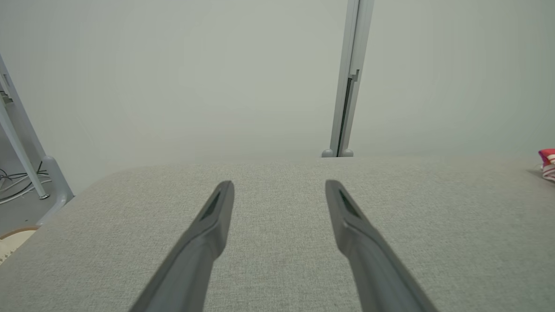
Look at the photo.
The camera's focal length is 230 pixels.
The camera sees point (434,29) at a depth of 0.659 metres.
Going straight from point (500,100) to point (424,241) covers 0.833 metres.
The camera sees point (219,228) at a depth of 0.081 metres.
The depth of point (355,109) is 0.763 metres.
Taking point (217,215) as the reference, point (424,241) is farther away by 0.175 metres.
